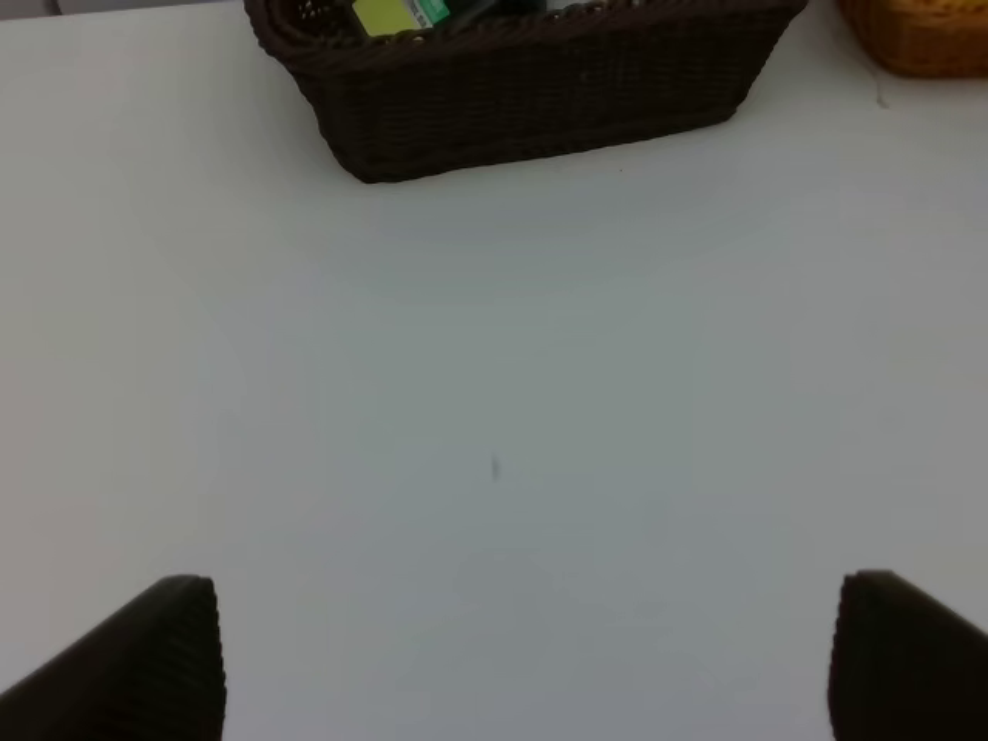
(1) By how much, and which way, is the dark brown basket @ 412,104 off to the side of the gripper (cm)?
Solution: left by 4.6 centimeters
(2) Report the depth value at the dark brown basket @ 412,104. Give it in cm.
Solution: 47.5 centimeters
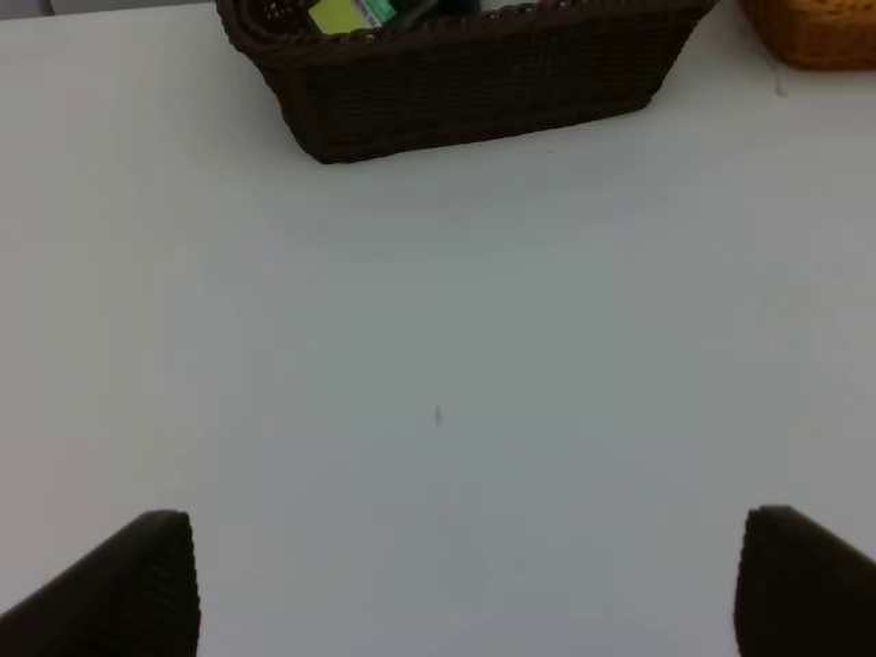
(3) By how much, and which way, is the dark basket @ 366,95 off to the side of the gripper (cm)?
Solution: left by 4.7 centimeters
(4) Report the depth value at the dark basket @ 366,95. Give it in cm.
Solution: 47.7 centimeters
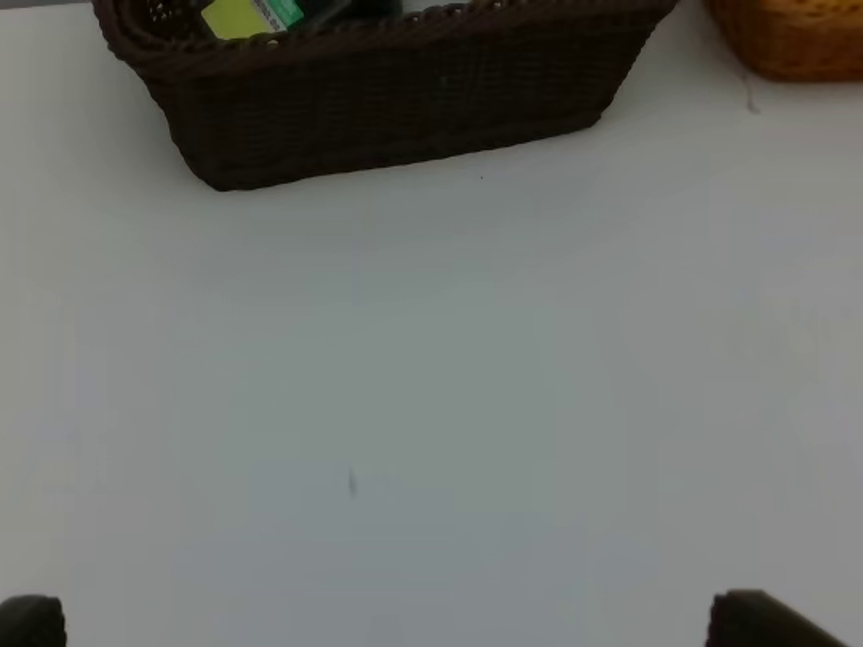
(5) By how much, and which way, is the dark basket @ 264,111 off to the side of the gripper (cm)?
Solution: left by 4.8 centimeters
(6) Report the depth value at the dark basket @ 264,111. Give it in cm.
Solution: 47.7 centimeters
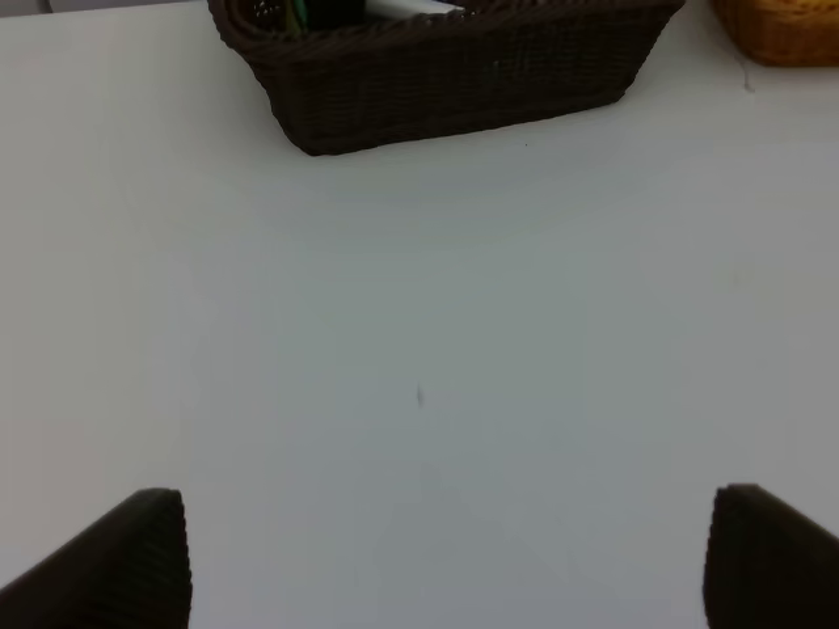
(7) By how much, and which way, is the dark brown basket @ 493,64 off to the side of the gripper (cm)?
Solution: right by 4.0 centimeters
(8) Report the depth value at the dark brown basket @ 493,64. Give it in cm.
Solution: 48.9 centimeters
